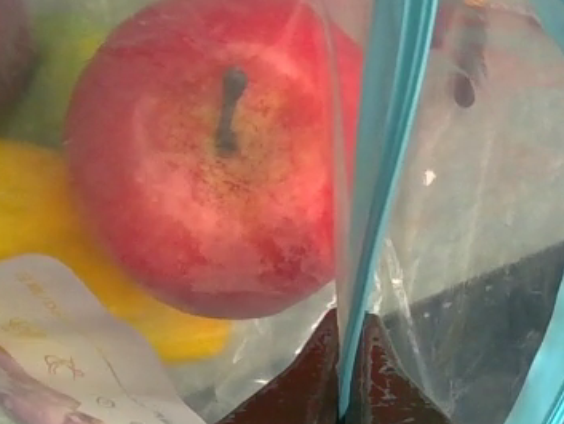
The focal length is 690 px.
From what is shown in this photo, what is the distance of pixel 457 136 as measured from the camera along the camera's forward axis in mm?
416

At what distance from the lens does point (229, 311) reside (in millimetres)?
172

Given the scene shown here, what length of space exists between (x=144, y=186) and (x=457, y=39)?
300mm

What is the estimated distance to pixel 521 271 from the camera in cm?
46.1

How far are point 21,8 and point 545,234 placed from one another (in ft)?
1.166

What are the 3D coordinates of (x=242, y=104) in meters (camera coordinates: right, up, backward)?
(-0.008, 0.023, -0.156)

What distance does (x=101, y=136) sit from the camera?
0.532 feet

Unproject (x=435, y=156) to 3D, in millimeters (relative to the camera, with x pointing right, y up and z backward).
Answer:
(92, 33, -404)

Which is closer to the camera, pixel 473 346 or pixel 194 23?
pixel 194 23

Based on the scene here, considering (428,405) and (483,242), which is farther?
(483,242)

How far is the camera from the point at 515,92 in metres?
0.442

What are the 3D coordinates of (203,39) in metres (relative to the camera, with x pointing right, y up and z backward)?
(-0.016, 0.038, -0.158)

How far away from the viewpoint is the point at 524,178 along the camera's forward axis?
17.94 inches

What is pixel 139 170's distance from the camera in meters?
0.159

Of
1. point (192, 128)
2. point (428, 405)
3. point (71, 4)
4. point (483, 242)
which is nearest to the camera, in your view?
point (428, 405)

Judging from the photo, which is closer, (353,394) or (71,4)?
(353,394)

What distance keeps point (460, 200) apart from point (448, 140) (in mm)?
40

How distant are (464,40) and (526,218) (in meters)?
0.132

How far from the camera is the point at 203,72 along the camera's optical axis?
0.156 m

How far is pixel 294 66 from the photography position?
0.512ft

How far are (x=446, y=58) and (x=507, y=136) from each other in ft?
0.251

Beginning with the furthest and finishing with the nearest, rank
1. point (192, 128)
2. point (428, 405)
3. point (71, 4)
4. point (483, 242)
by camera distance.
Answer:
point (483, 242), point (71, 4), point (192, 128), point (428, 405)

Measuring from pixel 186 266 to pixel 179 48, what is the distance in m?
0.049
